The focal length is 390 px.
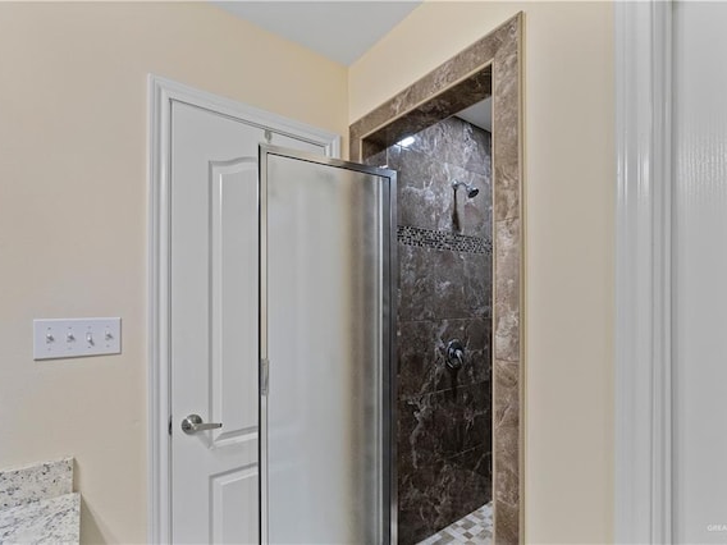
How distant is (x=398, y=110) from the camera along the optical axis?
1618 mm

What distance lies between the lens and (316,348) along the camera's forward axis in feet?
4.57

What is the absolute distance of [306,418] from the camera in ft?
4.52

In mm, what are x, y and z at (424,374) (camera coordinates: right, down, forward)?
(342, 570, 2191)

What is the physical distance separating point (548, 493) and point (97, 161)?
170 centimetres

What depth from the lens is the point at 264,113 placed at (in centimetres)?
169

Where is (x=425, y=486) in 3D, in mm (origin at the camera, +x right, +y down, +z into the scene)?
(352, 1208, 2206)

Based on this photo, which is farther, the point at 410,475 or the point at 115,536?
the point at 410,475

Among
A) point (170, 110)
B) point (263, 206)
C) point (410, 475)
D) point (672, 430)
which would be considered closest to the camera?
point (672, 430)

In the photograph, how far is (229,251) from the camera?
158cm

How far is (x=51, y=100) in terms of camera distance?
1.26 m

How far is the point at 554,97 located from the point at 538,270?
0.47 m

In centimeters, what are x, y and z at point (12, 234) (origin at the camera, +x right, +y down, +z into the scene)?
(-104, -11, 119)

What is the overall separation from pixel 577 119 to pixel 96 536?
1909mm

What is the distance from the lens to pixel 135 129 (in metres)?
1.39

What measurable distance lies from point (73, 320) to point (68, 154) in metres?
0.53

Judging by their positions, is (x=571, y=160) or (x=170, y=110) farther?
(x=170, y=110)

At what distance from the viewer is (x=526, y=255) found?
3.60 ft

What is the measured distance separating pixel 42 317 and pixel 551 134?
62.4 inches

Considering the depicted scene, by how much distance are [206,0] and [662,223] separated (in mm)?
1737

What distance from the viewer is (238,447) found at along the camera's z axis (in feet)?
5.25

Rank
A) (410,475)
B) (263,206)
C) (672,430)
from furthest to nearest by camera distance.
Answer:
(410,475) → (263,206) → (672,430)
